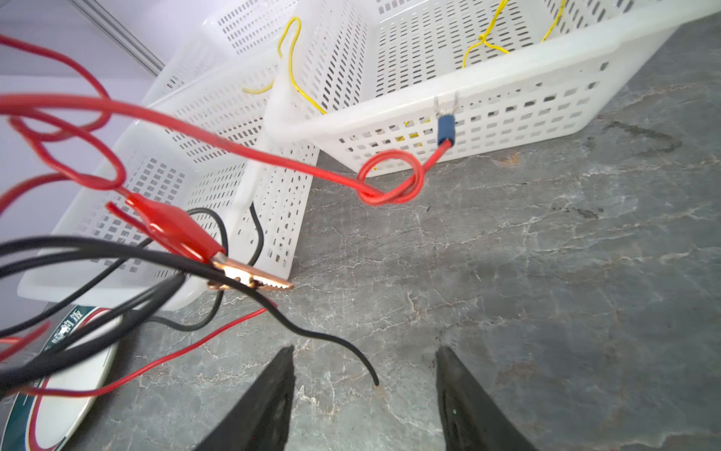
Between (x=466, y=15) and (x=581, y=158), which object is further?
(x=466, y=15)

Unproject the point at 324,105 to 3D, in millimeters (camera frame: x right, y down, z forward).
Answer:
(-39, -103, 249)

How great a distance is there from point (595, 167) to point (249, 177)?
24.8 cm

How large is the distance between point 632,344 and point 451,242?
0.111m

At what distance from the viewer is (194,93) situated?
1.112ft

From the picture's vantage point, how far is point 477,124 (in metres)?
0.174

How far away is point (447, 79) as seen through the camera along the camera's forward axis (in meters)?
0.131

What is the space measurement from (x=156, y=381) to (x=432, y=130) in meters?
0.368

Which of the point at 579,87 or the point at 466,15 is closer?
the point at 579,87

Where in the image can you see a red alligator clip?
[183,230]

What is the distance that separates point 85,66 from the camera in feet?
1.920

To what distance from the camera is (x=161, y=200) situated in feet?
1.328

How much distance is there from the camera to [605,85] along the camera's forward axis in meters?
0.145

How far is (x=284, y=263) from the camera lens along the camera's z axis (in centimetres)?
24.1

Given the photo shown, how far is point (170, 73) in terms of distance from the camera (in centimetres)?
47.1

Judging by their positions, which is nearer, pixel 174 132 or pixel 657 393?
pixel 657 393

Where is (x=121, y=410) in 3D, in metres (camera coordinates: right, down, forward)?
(-0.268, 0.199, 0.279)

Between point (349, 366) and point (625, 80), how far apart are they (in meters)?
0.247
